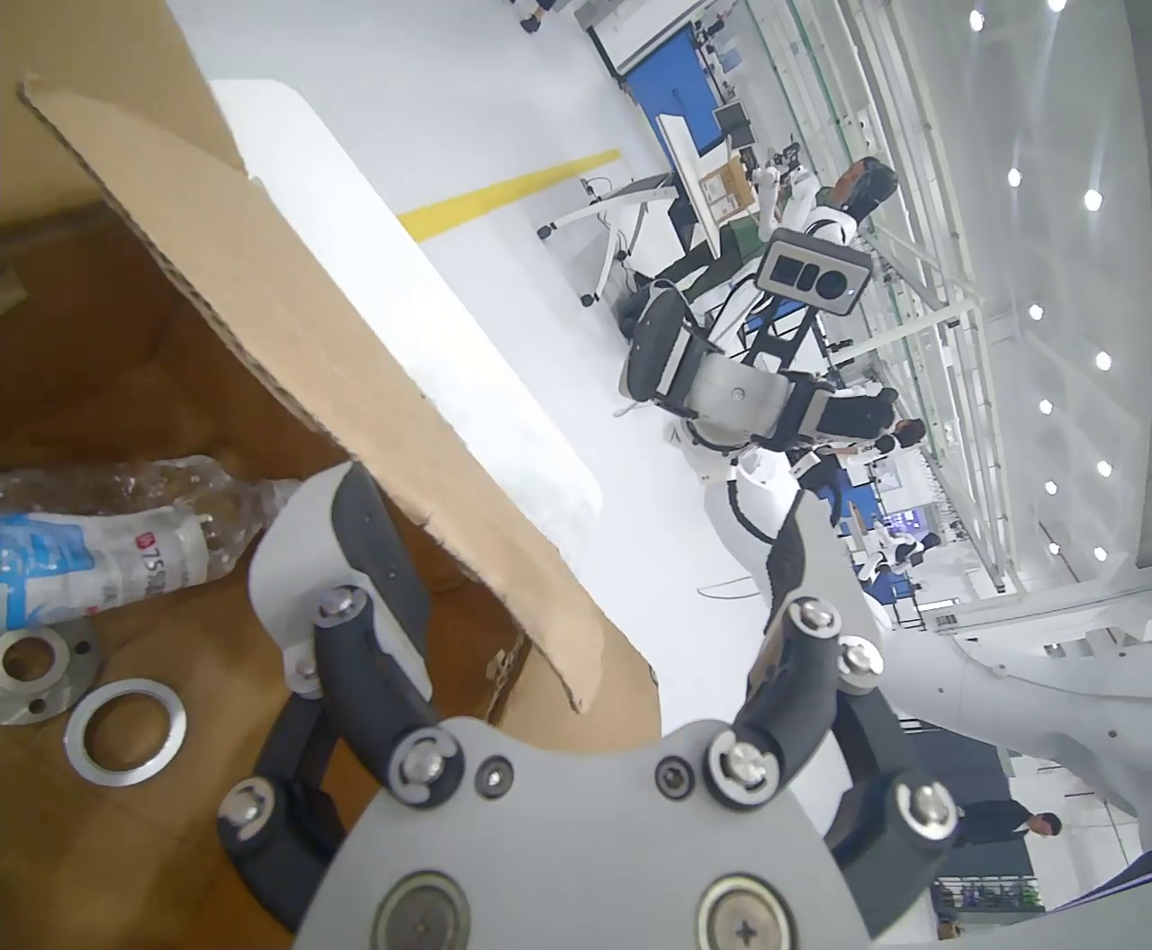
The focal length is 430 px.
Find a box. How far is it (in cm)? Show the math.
Pixel: (730, 192)
Edge pixels: (717, 169), (739, 213)
Size in the image = √((739 − 717)² + (213 − 169)²) = 49 px
Actual size ≈ 24.3 cm
Distance from the camera = focal length × actual size / size in the image = 430 × 24.3 / 49 = 213.2 cm
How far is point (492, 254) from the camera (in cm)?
180.2
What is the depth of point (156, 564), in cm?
19.3
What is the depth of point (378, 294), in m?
0.422
